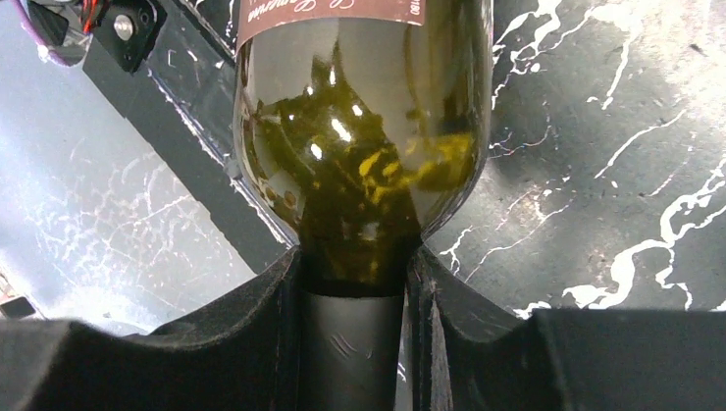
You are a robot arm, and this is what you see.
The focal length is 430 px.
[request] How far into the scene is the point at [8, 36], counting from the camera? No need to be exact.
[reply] 45 centimeters
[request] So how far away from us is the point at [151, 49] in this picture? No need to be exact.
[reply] 36 centimeters
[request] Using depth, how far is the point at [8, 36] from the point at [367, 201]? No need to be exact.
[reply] 53 centimeters
